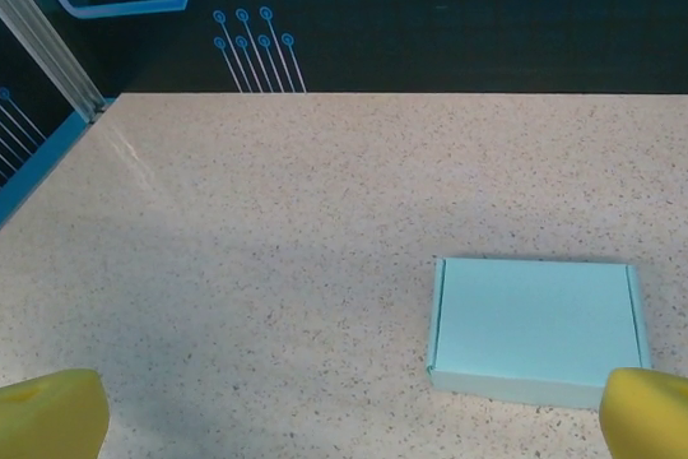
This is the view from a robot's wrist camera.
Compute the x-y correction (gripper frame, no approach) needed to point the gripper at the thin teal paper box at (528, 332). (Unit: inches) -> right 5.3 inches and down 6.9 inches
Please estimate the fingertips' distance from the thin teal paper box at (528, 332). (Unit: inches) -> about 12.5 inches
